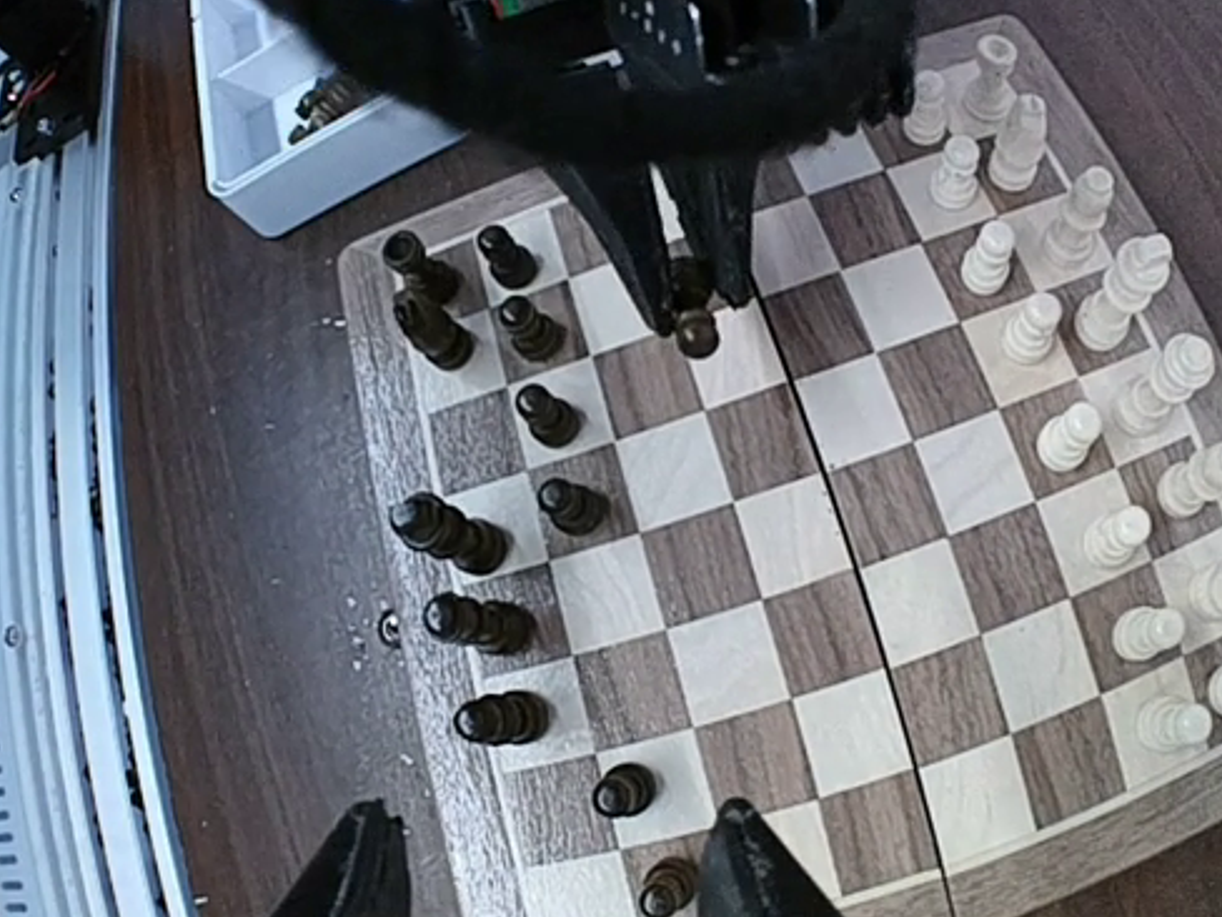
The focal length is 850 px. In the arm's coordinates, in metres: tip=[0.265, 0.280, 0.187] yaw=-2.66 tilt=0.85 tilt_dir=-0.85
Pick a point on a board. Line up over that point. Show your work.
Board: at (837, 615)
Where the gripper would land: (688, 772)
Offset right in the picture ≈ 0.046 m
Offset up in the picture ≈ 0.043 m
Picture right, in the arm's axes = (cos(yaw), sin(yaw)) = (cos(-2.66), sin(-2.66)) = (-0.886, -0.463)
Picture up, in the arm's axes = (-sin(yaw), cos(yaw)) = (0.463, -0.886)
Move = offset right × picture right + offset up × picture up = 0.046 × (-0.886, -0.463) + 0.043 × (0.463, -0.886) = (-0.021, -0.059) m
New position = tip + move = (0.265, 0.280) + (-0.021, -0.059) = (0.244, 0.221) m
Distance to move = √((-0.021)² + (-0.059)²) = 0.063 m
Already lined up (within 0.02 m)? 0.063 ≥ 0.02, so no
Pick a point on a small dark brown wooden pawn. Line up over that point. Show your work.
Small dark brown wooden pawn: at (554, 422)
Where the gripper would land: (688, 772)
Offset right in the picture ≈ -0.033 m
Offset up in the picture ≈ 0.107 m
Picture right, in the arm's axes = (cos(yaw), sin(yaw)) = (cos(-2.66), sin(-2.66)) = (-0.886, -0.463)
Picture up, in the arm's axes = (-sin(yaw), cos(yaw)) = (0.463, -0.886)
Move = offset right × picture right + offset up × picture up = -0.033 × (-0.886, -0.463) + 0.107 × (0.463, -0.886) = (0.079, -0.080) m
New position = tip + move = (0.265, 0.280) + (0.079, -0.080) = (0.344, 0.200) m
Distance to move = √(0.079² + (-0.080)²) = 0.112 m
Already lined up (within 0.02 m)? 0.112 ≥ 0.02, so no
